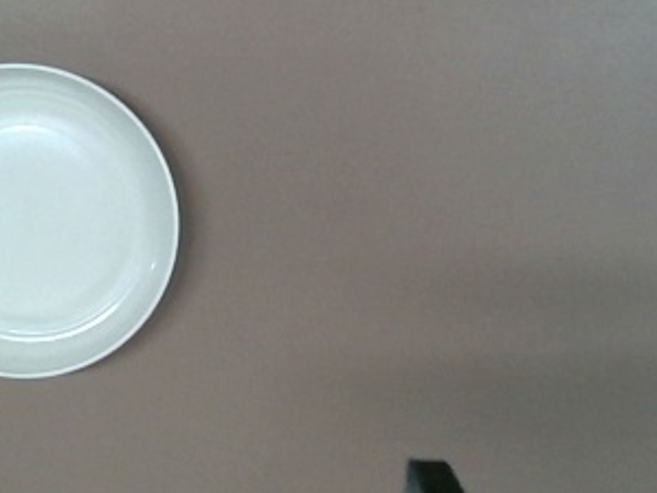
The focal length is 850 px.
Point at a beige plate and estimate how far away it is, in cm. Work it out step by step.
Pixel: (20, 221)
Edges: (20, 64), (20, 377)
Apparent size = 377 - 64 = 313 px
True size ~ 19.9 cm
Distance from the camera = focal length * true size / apparent size = 850 * 19.9 / 313 = 54.0 cm
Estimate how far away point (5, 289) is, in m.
0.554
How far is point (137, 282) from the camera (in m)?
0.545
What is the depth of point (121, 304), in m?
0.547
